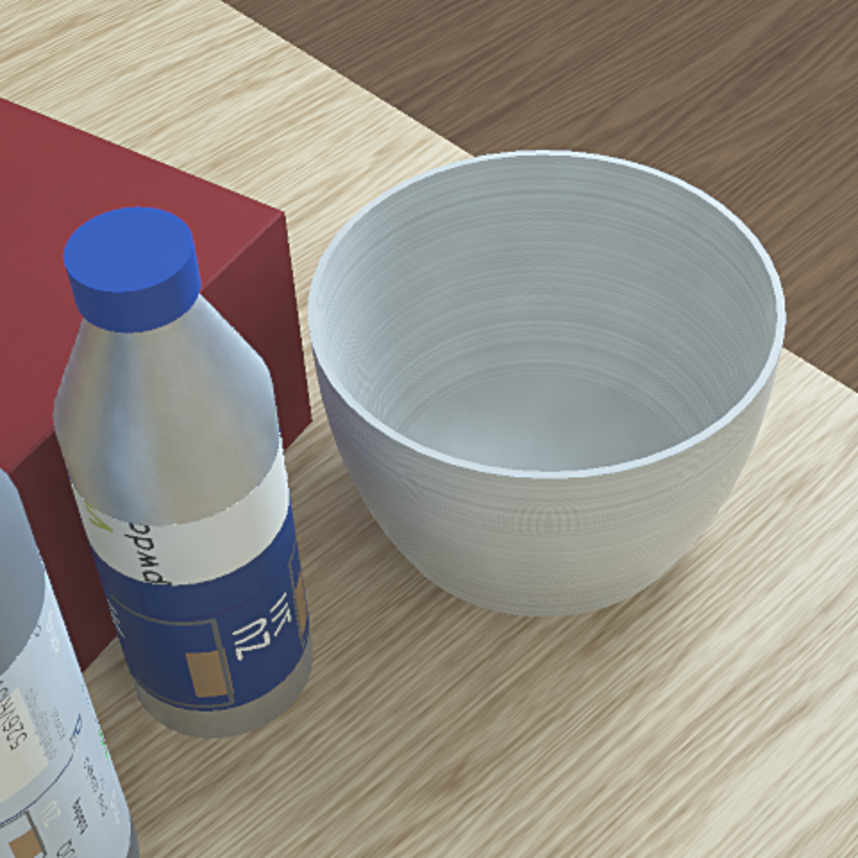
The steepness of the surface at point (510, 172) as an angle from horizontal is 89 deg.
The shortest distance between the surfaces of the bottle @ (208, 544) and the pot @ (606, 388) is 2 cm.
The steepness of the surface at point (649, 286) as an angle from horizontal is 80 deg.
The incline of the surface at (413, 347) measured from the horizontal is 73 deg.
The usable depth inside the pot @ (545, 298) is 9 cm.
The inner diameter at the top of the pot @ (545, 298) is 14 cm.
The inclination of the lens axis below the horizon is 48 deg.
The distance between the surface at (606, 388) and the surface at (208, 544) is 20 cm.
